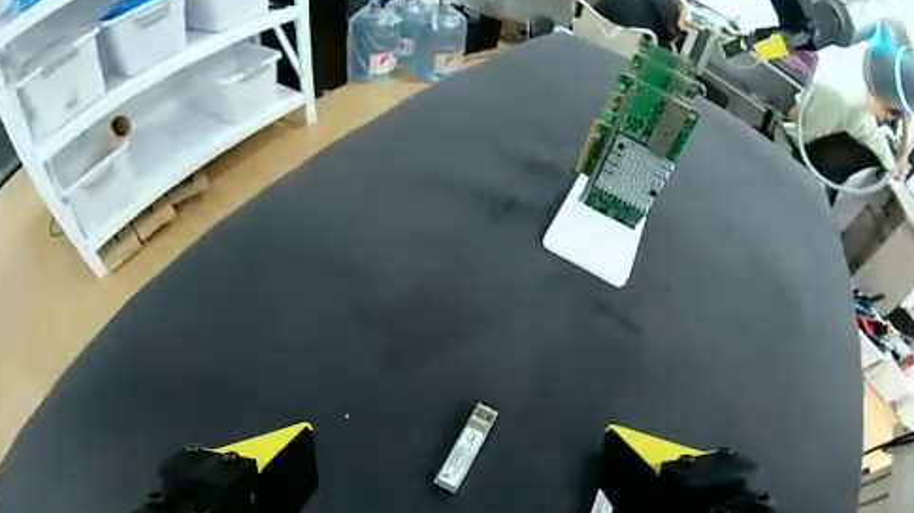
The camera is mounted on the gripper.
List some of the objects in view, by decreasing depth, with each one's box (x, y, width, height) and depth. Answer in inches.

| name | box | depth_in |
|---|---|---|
| white storage bin | [196, 43, 85, 80] | 47.0 |
| white metal shelf | [85, 87, 220, 162] | 46.6 |
| white plastic stand | [543, 175, 103, 112] | 13.2 |
| green circuit board | [577, 40, 126, 186] | 10.3 |

